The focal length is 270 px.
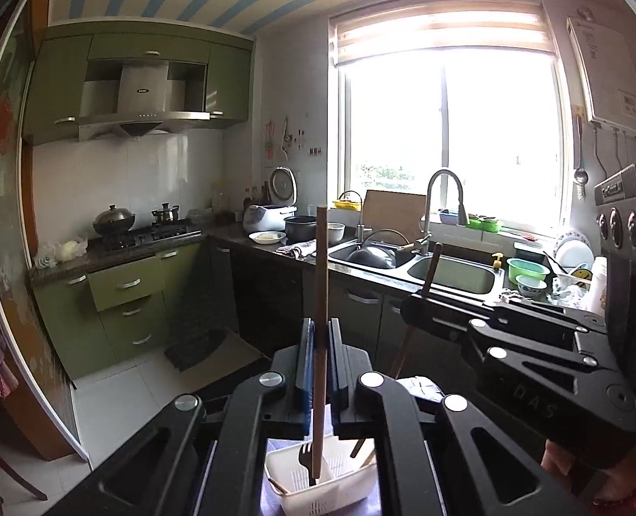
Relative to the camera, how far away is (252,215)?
1.593m

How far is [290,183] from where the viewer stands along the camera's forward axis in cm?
167.2

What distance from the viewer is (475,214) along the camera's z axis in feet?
4.001

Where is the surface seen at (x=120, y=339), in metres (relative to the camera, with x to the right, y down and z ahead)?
(-1.260, 0.512, 1.322)

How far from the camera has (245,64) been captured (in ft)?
5.705

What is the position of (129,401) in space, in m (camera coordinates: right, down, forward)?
(-1.126, 0.848, 1.140)

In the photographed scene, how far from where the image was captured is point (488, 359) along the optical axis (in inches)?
2.99

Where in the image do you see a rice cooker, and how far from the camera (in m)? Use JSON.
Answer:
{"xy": [265, 216], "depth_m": 1.532}

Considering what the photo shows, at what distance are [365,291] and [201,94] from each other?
180.9 cm

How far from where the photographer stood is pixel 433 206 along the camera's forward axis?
135.0cm

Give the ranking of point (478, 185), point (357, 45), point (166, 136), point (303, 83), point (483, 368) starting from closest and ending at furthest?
point (483, 368) → point (478, 185) → point (357, 45) → point (303, 83) → point (166, 136)

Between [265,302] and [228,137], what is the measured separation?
5.112 feet

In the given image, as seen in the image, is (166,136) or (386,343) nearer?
(386,343)

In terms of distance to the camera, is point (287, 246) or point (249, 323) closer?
point (287, 246)

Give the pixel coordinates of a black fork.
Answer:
(306, 461)

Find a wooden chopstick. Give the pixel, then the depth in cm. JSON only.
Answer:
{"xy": [320, 325], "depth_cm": 11.8}

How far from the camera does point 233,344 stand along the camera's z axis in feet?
6.016

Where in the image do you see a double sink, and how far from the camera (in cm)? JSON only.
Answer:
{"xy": [413, 264], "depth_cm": 109.8}

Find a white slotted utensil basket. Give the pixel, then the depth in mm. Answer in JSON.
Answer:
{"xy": [321, 491], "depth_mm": 213}

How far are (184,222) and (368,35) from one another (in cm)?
189.6

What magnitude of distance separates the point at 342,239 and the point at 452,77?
114.2 cm

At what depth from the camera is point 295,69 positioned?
161.5cm
